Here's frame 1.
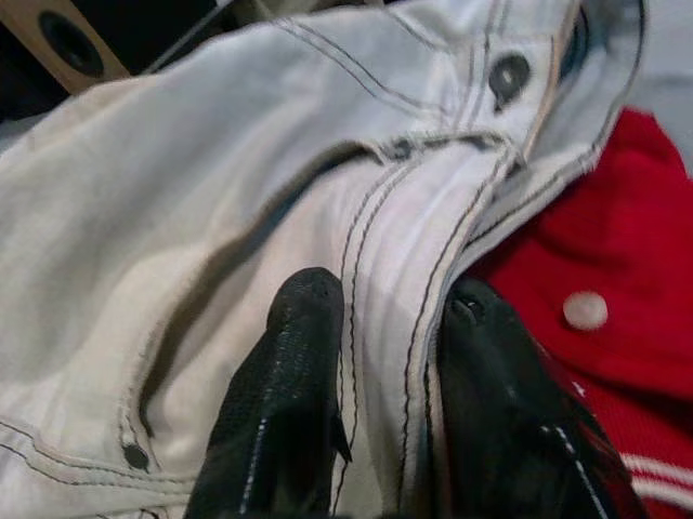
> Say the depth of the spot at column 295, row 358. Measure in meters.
0.066 m.
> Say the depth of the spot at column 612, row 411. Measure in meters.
0.092 m.
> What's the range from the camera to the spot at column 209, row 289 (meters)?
0.122 m.
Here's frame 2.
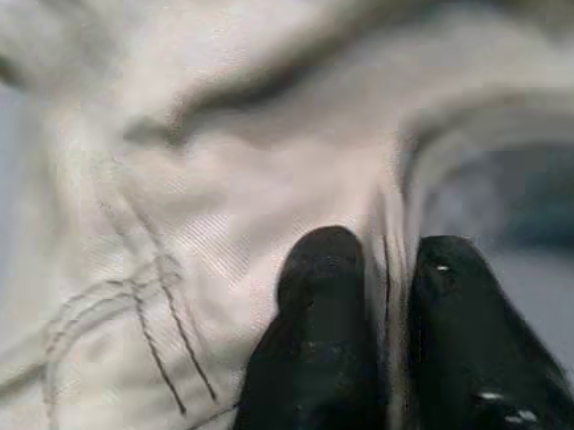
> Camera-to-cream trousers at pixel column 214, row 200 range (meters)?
0.117 m.
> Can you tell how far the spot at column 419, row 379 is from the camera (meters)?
0.071 m.
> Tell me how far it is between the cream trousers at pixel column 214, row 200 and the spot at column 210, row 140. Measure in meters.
0.015 m.
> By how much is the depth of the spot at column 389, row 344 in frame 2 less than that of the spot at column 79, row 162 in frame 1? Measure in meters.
0.053 m.
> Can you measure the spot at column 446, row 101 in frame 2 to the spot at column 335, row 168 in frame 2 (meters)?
0.027 m.
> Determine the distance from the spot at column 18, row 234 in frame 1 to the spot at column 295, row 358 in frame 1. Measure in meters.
0.112 m.
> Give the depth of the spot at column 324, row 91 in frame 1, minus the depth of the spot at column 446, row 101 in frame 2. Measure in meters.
0.038 m.
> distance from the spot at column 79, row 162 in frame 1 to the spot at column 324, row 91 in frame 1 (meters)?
0.079 m.
